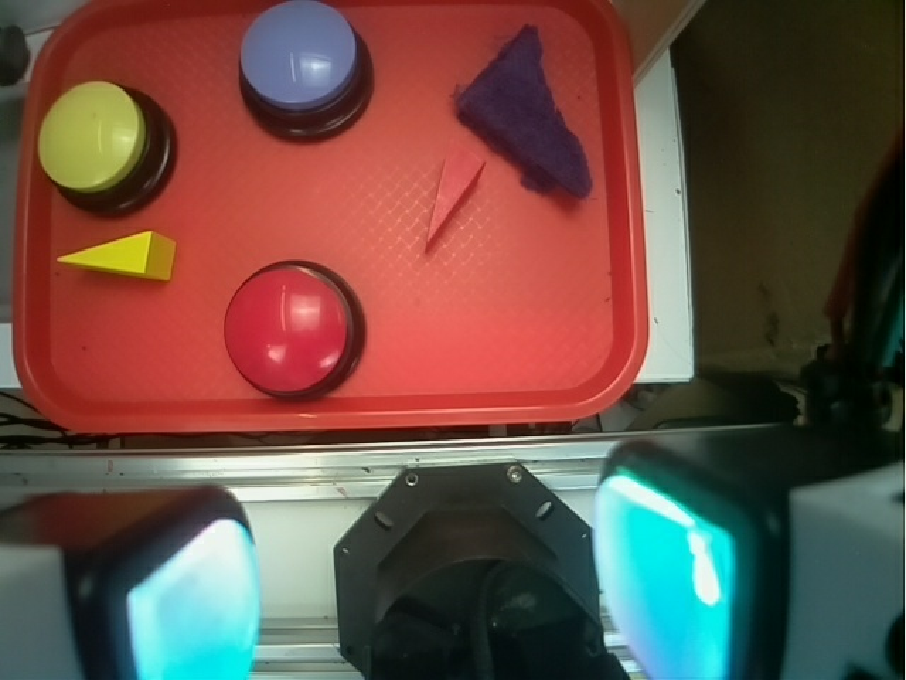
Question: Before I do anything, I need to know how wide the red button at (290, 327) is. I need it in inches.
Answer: about 3.1 in

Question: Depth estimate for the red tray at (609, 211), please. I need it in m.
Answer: about 0.300 m

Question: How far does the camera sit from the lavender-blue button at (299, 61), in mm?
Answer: about 268 mm

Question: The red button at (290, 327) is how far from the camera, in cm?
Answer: about 26.2 cm

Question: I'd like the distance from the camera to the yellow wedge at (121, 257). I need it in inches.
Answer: about 10.5 in

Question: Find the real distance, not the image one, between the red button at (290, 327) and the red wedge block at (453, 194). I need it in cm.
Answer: about 12.3 cm

